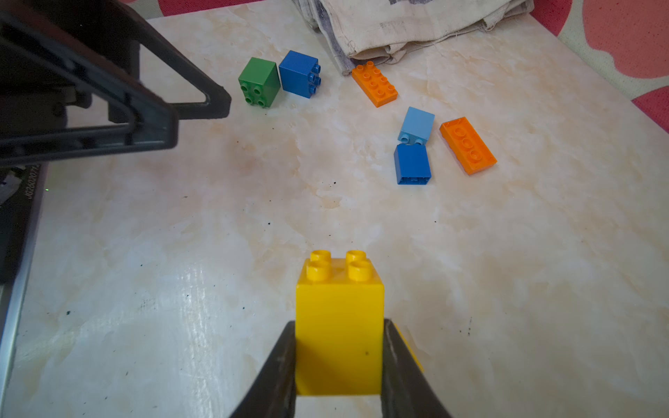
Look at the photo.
camera-nearest of point (292, 53) and point (184, 288): Point (184, 288).
point (290, 365) depth (from camera): 69 millimeters.
depth reading for point (461, 73): 334 millimeters.
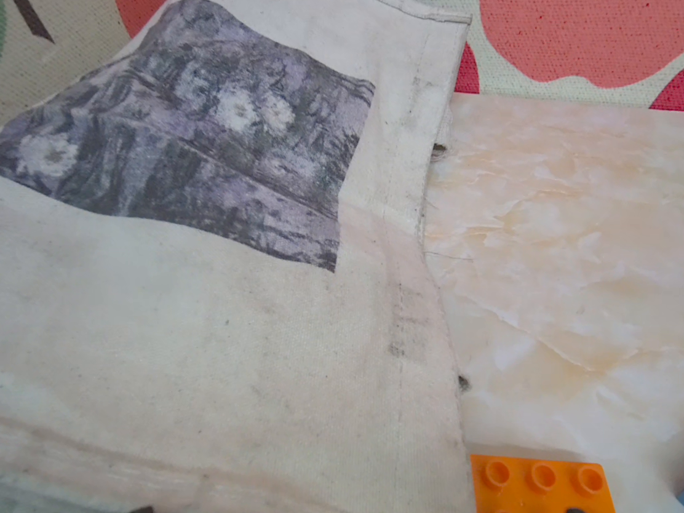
camera-nearest of point (670, 298) and point (317, 477): Point (317, 477).
point (184, 122) depth (from camera): 209 millimeters.
depth reading for point (104, 474): 107 millimeters.
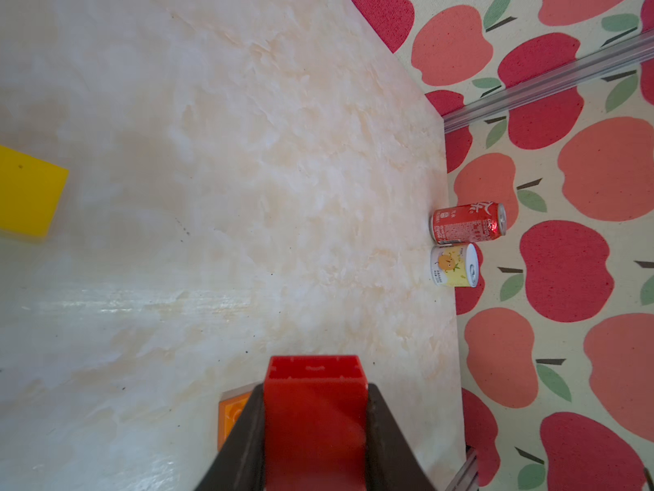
camera-nearest of point (79, 401) and point (345, 284): Point (79, 401).
point (316, 320) depth (from camera): 285 millimeters.
depth reading for point (108, 75): 164 millimeters.
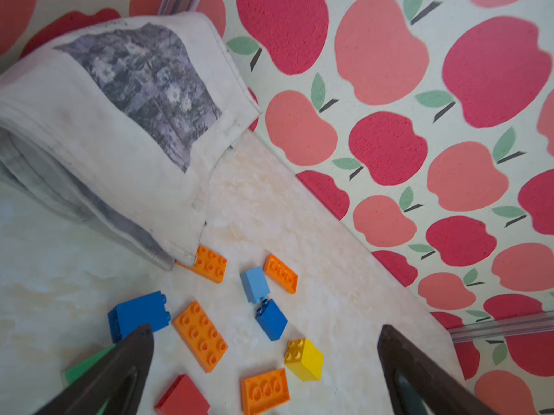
camera-nearest of point (539, 348) and point (295, 344): Point (295, 344).
point (519, 355) depth (from camera): 743 millimeters.
depth reading for point (372, 343): 487 millimeters.
